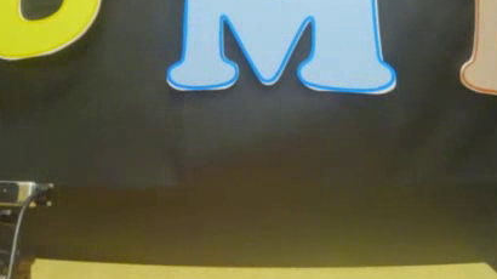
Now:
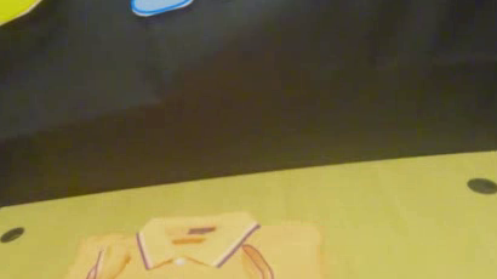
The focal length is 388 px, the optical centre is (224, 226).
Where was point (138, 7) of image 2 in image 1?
[174, 79]
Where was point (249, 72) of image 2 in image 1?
[270, 168]
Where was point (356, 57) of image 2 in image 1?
[375, 168]
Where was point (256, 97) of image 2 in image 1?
[270, 194]
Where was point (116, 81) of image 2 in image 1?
[132, 152]
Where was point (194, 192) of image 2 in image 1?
[190, 278]
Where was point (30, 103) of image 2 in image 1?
[31, 153]
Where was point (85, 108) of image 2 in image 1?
[91, 172]
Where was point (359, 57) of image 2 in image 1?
[377, 168]
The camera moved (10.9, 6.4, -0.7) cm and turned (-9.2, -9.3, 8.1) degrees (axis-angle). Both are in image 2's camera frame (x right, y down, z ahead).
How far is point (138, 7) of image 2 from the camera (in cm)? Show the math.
Match in image 1: (174, 79)
Lens distortion: too large to triangulate
Depth by eye ≈ 53.5 cm
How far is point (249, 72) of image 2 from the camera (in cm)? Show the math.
Match in image 1: (270, 168)
Lens distortion: too large to triangulate
Depth by eye ≈ 58.5 cm
